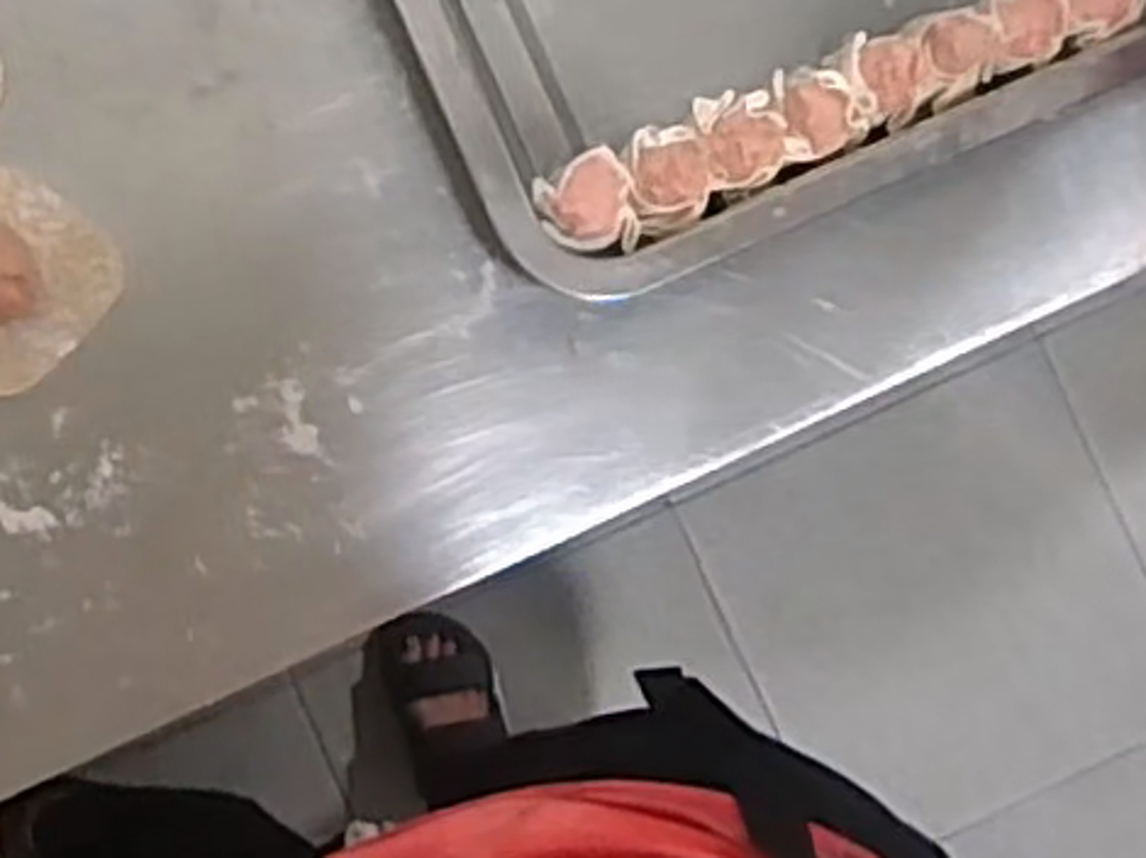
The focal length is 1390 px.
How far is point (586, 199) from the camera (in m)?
0.501
